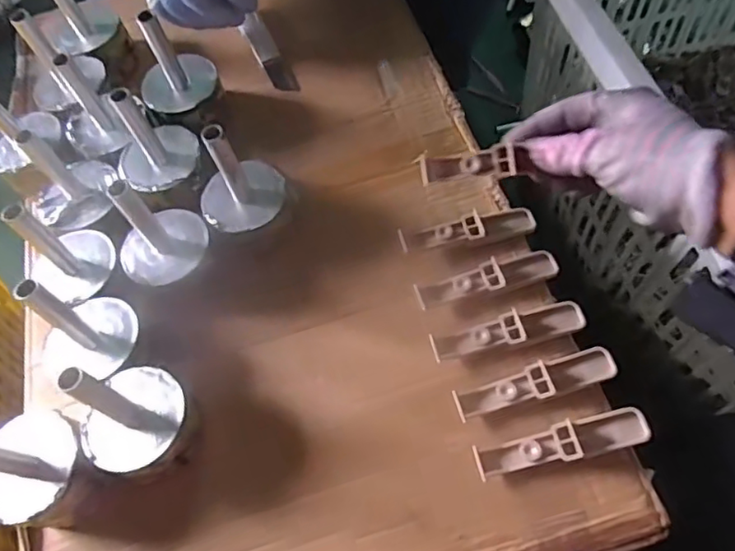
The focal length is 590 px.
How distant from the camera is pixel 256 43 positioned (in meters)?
0.54

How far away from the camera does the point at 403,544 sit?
1.082 ft

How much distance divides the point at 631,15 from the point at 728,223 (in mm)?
551

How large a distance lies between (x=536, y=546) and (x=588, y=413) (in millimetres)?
83

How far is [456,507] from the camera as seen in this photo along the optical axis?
1.104 feet

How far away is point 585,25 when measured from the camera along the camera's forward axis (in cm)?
49.5

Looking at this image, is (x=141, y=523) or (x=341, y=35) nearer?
(x=141, y=523)

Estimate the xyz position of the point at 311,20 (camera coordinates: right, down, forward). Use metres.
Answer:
(-0.054, -0.248, 0.573)

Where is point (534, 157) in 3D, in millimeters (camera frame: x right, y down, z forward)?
(106, -75, 375)

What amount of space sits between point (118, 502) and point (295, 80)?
1.193 feet

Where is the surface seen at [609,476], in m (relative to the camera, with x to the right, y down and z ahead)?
(0.139, 0.115, 0.337)

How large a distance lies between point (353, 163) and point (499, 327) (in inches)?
7.01

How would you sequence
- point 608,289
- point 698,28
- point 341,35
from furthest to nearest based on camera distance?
point 698,28 → point 608,289 → point 341,35

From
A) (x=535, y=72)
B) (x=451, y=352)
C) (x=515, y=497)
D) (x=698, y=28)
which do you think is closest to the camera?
(x=515, y=497)

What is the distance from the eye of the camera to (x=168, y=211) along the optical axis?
42.1 cm

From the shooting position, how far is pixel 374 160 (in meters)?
0.47

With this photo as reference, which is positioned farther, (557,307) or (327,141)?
(327,141)

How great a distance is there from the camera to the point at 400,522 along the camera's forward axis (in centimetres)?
33.8

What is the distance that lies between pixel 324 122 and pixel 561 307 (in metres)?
0.25

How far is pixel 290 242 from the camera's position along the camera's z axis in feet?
1.44

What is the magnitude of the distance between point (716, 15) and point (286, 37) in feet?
2.01

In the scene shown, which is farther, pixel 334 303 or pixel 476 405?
pixel 334 303

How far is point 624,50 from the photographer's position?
474 millimetres
